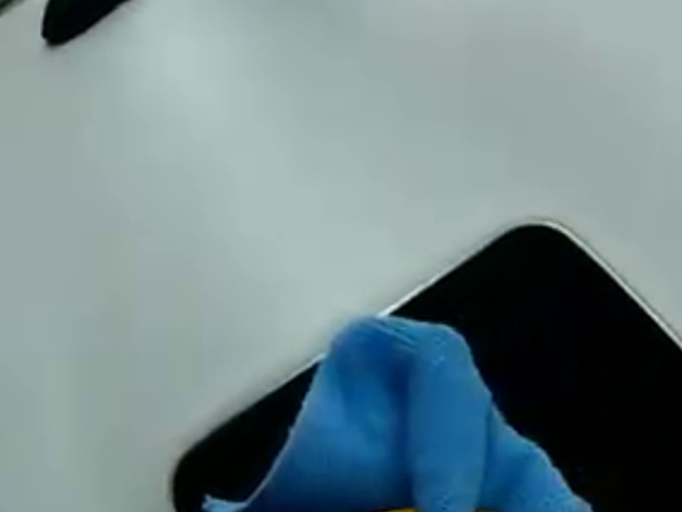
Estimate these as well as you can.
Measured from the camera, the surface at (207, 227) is 199 mm away.
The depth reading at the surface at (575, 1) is 249 mm.
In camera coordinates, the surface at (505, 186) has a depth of 184 mm.
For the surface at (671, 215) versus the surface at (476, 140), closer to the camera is the surface at (671, 215).
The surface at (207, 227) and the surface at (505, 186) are 118 mm apart.
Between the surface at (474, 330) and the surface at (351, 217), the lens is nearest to the surface at (474, 330).
